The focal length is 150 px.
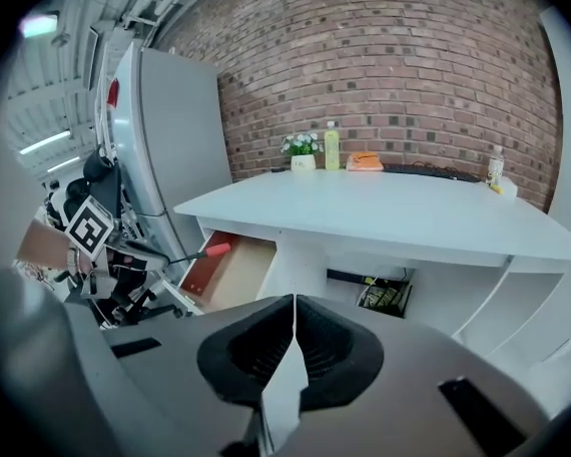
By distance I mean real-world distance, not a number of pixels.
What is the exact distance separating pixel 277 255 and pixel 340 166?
580mm

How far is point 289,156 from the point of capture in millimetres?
806

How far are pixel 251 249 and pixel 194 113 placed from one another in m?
0.78

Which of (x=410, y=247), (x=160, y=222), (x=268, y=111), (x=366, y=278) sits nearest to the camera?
(x=410, y=247)

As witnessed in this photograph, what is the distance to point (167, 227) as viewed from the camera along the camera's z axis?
2.092 feet

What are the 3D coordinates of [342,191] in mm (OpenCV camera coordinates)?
(133, -87, 338)

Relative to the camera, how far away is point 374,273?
84.1 centimetres

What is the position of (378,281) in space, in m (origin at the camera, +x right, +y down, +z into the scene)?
(0.601, 0.351, 0.865)

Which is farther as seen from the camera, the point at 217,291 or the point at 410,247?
the point at 217,291

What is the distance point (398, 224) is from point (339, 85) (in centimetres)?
74.3

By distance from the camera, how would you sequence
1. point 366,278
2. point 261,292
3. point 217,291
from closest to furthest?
point 261,292 < point 217,291 < point 366,278

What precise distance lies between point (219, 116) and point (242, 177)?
42.9cm

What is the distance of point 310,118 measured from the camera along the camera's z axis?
0.65 m

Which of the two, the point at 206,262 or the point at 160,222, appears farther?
the point at 160,222

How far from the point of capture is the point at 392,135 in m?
0.52

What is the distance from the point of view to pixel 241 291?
450 mm

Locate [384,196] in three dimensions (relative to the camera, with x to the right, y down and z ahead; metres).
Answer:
(0.207, -0.066, 0.278)

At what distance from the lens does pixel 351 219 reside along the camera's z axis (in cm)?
20.8

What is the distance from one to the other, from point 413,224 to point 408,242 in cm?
3.7

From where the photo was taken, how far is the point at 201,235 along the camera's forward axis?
0.83 metres

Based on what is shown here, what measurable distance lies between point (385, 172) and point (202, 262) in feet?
2.52

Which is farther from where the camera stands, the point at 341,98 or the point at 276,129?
the point at 276,129

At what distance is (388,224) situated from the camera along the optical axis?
0.596ft
